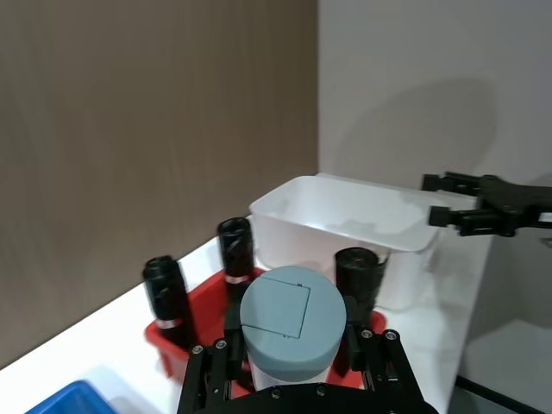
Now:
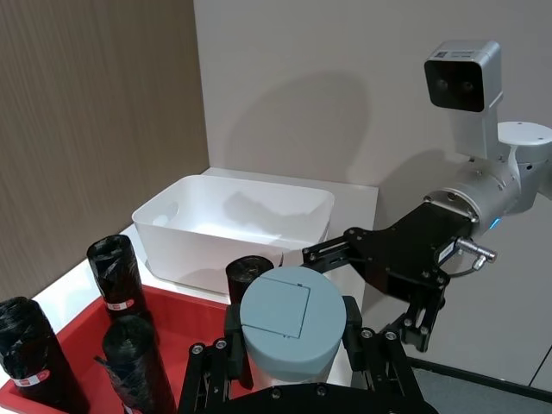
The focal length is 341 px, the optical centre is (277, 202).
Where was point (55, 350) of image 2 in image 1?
[186, 305]
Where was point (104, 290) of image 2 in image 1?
[227, 262]
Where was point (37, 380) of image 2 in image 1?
[173, 325]
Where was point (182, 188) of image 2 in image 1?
[294, 187]
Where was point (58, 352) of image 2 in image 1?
[187, 307]
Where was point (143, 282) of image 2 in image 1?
[255, 264]
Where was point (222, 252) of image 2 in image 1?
[328, 246]
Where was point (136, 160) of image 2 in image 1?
[255, 160]
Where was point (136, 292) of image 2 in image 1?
[249, 271]
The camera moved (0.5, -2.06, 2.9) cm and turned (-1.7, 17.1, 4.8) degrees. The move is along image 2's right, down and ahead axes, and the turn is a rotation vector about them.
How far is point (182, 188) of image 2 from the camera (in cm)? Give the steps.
In image 1: (294, 187)
Lens distortion: small
Corrected for the turn = (294, 187) rotated by (1.7, -17.1, -4.8) degrees = (189, 179)
Shift in y = 179 - 188 = -9 px, too small to triangulate
Depth: about 65.7 cm
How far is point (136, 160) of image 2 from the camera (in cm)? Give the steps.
In image 1: (255, 160)
Lens distortion: small
Corrected for the turn = (255, 160) rotated by (1.7, -17.1, -4.8) degrees = (143, 153)
Shift in x = 143 - 136 = 7 px, too small to triangulate
Depth: about 71.9 cm
